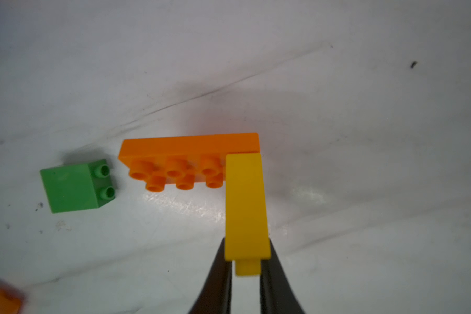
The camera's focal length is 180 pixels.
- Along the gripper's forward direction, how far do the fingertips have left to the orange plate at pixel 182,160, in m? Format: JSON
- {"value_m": 0.014}
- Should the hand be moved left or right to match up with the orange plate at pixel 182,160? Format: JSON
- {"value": "left"}
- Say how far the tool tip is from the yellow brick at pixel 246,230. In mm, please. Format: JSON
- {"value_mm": 35}
